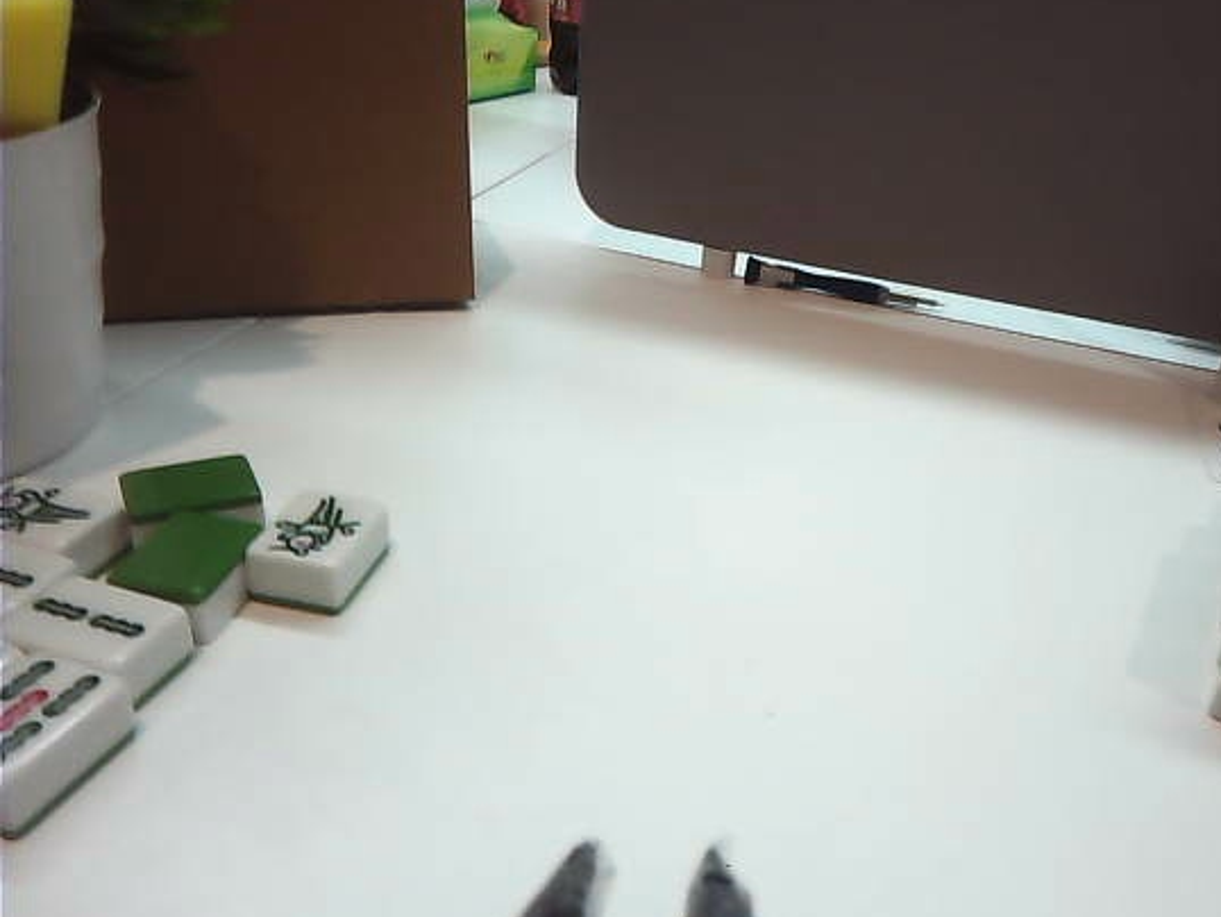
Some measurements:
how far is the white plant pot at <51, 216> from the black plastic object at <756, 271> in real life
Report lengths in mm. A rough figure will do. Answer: 425 millimetres
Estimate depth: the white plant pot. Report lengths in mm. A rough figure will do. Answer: 365 millimetres
